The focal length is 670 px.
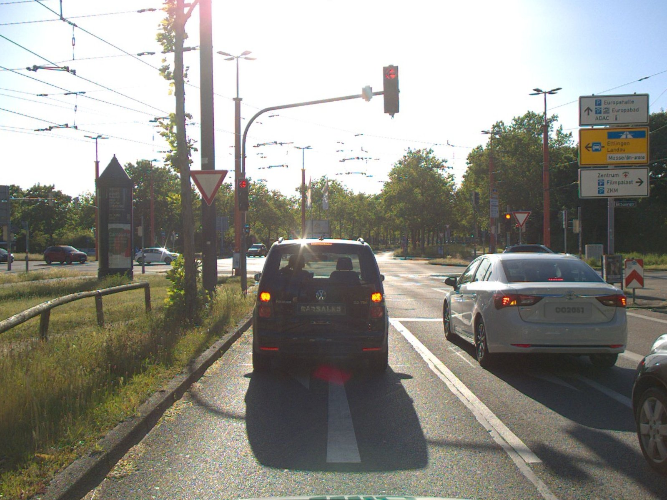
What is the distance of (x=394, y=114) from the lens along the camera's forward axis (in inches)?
669

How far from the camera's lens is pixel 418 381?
25.3 feet

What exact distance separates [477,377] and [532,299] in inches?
44.0

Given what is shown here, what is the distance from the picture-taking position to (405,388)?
24.3 feet

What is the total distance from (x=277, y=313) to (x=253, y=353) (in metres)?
2.23

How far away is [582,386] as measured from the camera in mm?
7642

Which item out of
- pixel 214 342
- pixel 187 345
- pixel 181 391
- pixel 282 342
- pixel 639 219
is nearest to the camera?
pixel 181 391

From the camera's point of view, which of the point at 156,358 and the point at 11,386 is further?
the point at 156,358

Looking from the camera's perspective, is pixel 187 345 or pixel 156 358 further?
pixel 187 345

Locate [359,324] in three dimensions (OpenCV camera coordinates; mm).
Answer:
(312, 840, 7976)

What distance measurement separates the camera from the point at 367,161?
119 feet

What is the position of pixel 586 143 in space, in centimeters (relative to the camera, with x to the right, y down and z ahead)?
(844, -340, 2250)

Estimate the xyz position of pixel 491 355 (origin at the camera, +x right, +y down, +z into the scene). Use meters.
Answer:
(2.07, 1.32, 8.85)

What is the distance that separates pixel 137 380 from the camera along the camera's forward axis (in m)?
6.87

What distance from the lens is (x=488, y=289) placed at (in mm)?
8990

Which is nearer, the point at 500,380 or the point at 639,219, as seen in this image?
the point at 500,380

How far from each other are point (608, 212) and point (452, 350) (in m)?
67.3

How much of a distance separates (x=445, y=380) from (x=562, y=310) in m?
1.70

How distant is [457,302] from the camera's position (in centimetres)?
1093

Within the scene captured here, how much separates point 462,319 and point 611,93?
15.3 metres

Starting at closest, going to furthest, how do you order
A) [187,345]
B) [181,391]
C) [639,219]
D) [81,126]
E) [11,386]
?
1. [11,386]
2. [181,391]
3. [187,345]
4. [81,126]
5. [639,219]

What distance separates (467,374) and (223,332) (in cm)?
440

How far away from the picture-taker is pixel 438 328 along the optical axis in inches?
516
